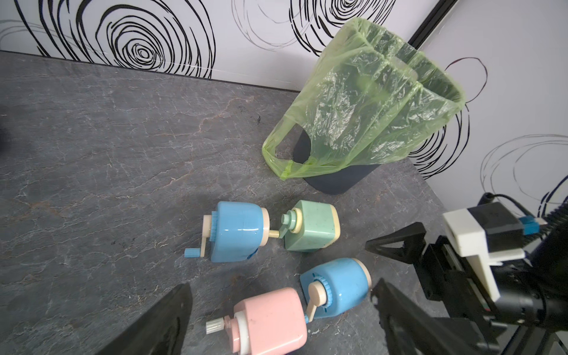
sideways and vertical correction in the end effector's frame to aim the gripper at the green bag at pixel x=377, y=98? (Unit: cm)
11.8 right, 6.1 up
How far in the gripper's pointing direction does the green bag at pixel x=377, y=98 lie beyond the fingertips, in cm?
20.0
